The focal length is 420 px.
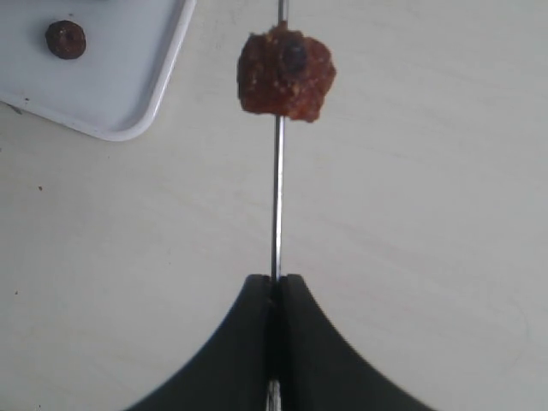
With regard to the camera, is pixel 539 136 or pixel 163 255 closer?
pixel 539 136

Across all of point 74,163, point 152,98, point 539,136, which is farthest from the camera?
point 74,163

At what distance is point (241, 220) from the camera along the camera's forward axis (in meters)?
0.286

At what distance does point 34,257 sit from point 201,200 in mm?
135

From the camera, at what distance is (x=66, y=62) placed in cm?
30.8

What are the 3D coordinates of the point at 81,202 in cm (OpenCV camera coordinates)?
(-13.8, 0.9, 30.8)

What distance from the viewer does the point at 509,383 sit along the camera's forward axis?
25.4 centimetres

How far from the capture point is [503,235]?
0.255 meters

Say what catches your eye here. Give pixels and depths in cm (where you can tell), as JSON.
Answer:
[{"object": "loose date", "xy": [65, 40], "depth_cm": 29.2}, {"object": "metal skewer", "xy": [276, 197]}]

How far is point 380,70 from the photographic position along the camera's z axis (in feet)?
0.886

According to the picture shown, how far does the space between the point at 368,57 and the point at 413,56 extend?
0.091ft

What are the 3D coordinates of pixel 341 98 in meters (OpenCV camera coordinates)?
(0.044, -0.060, 0.274)

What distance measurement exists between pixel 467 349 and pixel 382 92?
0.546 feet

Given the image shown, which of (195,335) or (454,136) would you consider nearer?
(454,136)

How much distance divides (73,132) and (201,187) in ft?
0.346

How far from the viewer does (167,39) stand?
294mm

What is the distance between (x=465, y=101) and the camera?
0.260 m

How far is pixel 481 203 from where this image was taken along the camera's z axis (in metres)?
0.257
